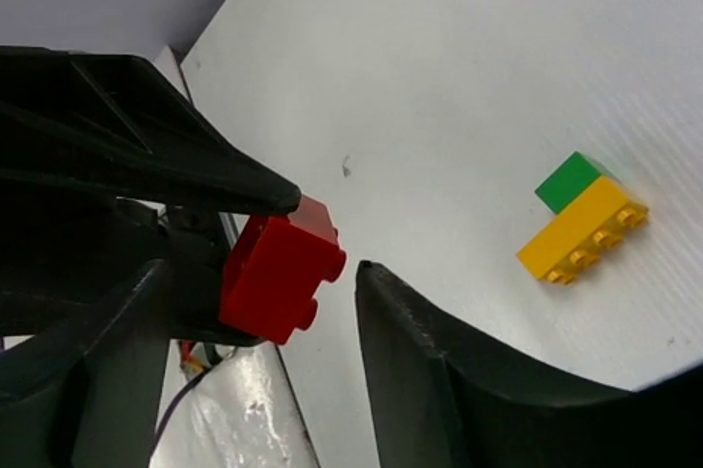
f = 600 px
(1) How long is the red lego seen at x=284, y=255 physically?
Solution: Approximately 1.6 inches
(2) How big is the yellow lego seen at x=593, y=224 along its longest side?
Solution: Approximately 2.4 inches
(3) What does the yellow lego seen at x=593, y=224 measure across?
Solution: Approximately 1.3 inches
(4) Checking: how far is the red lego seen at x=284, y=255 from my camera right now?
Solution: Approximately 5.8 inches
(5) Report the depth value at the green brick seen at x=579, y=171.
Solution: Approximately 12.4 inches
